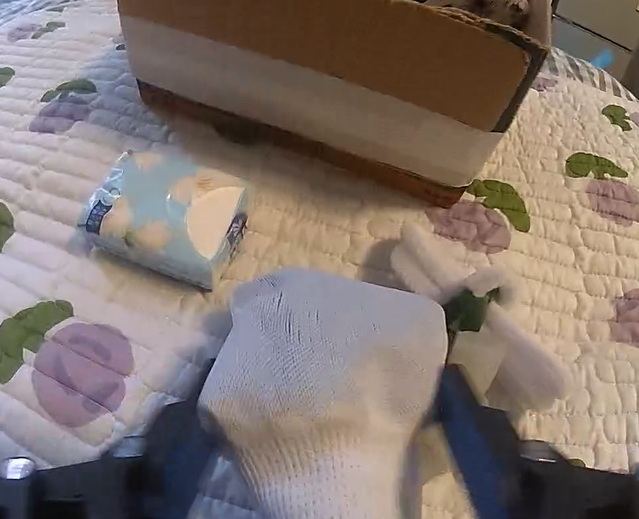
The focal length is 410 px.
What's the distance to the spot at pixel (x=192, y=233) from the camera position?
[A] 16.5cm [B] 8.9cm
A
How much distance separates the camera from the spot at pixel (x=548, y=480)?
[A] 3.1cm [B] 4.3cm [C] 2.2cm [D] 6.1cm
D
how far away is the spot at pixel (x=31, y=180) from the spot at pixel (x=192, y=233)
[A] 5.9cm [B] 2.7cm [C] 1.3cm [D] 12.8cm
D
